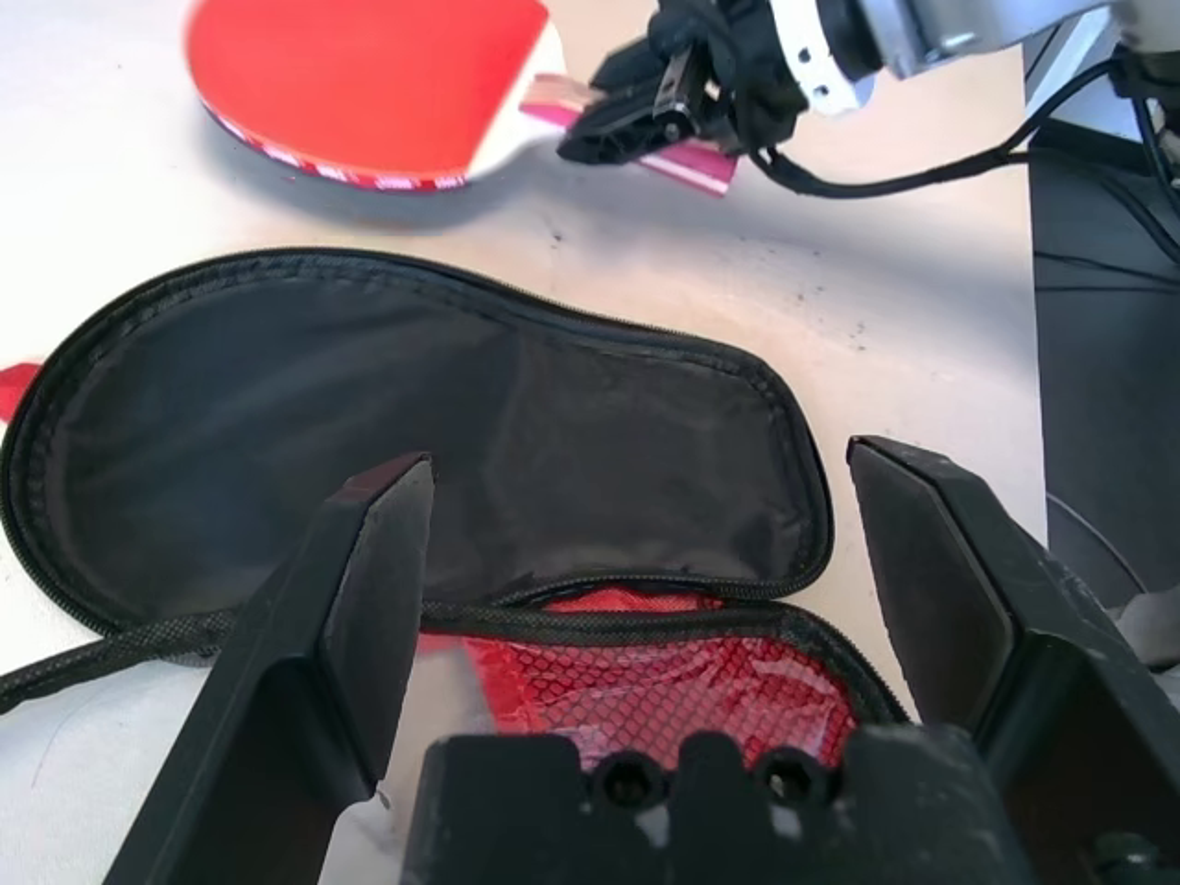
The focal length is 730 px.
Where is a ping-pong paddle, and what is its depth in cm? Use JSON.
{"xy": [365, 93], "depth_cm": 36.7}
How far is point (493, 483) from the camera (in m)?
0.247
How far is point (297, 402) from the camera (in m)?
0.254
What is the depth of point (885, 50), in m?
0.256
